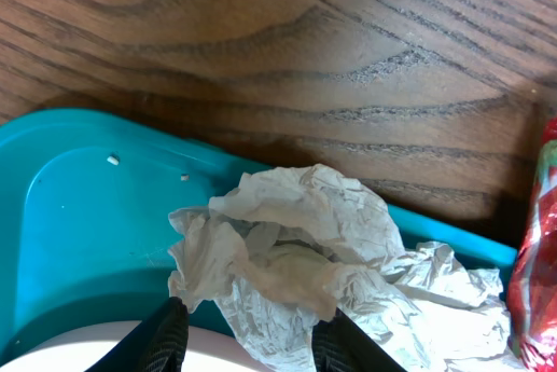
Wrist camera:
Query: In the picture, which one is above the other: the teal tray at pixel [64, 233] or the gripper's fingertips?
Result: The teal tray at pixel [64, 233].
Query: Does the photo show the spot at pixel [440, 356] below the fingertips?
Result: Yes.
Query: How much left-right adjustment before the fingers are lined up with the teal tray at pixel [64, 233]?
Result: Left: 7.1 centimeters.
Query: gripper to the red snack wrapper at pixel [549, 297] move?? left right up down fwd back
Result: Right: 8.5 centimeters, up: 0.3 centimeters and forward: 0.4 centimeters.
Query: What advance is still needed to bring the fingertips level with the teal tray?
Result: Approximately 4.2 centimeters.
